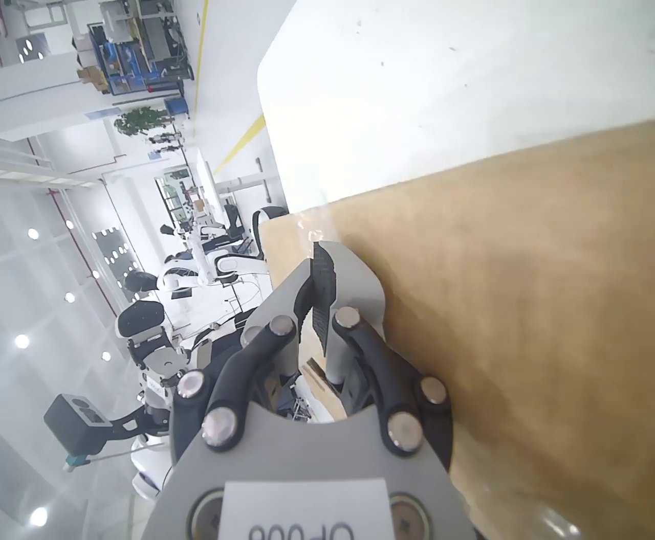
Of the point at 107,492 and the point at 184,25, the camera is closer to the point at 184,25.
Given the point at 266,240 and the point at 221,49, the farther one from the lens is the point at 221,49.
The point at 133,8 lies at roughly three hundred thirty-three centimetres from the camera.
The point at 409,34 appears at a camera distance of twenty centimetres.
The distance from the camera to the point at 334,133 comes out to thirty-five centimetres.
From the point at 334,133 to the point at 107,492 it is six hundred eighty-three centimetres.
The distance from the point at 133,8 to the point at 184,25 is one hundred four centimetres.
